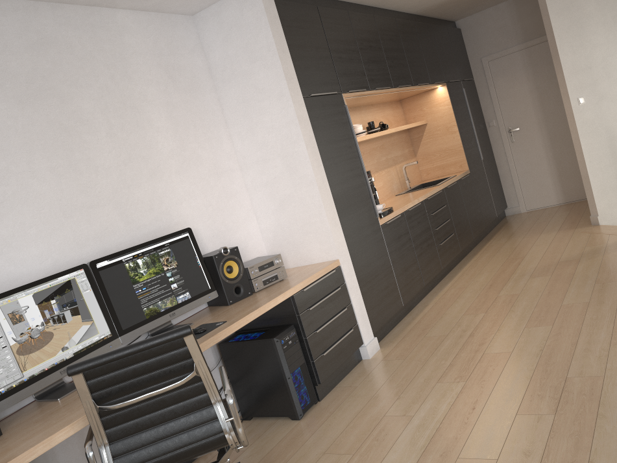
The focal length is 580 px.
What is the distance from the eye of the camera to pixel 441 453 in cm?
263

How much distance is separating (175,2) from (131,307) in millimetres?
2028

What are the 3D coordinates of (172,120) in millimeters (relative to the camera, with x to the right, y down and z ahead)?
(-891, -727, 3788)

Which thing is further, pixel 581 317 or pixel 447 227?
pixel 447 227

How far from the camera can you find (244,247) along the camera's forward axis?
13.6 feet

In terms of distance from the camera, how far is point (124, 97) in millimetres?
3490

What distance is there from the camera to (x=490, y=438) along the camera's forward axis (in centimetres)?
262

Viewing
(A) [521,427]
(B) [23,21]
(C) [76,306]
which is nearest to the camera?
(A) [521,427]

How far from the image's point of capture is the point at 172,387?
2.17 metres

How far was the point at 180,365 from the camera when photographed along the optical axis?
7.28ft

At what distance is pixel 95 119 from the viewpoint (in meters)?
3.29

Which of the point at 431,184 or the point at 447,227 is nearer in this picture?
the point at 447,227

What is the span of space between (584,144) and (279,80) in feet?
11.5

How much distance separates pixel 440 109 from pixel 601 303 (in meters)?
3.55

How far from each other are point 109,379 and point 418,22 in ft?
17.6

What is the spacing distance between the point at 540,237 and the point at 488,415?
3.75 metres

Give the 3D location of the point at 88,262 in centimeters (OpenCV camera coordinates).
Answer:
(-115, 16, 301)

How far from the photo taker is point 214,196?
3979mm

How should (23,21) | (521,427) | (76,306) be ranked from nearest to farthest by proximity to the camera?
1. (521,427)
2. (76,306)
3. (23,21)

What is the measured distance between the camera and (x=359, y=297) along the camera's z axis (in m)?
4.15

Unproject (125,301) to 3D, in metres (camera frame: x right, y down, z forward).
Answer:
(-0.97, 0.37, 3.07)

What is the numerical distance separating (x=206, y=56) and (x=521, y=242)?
3.84m
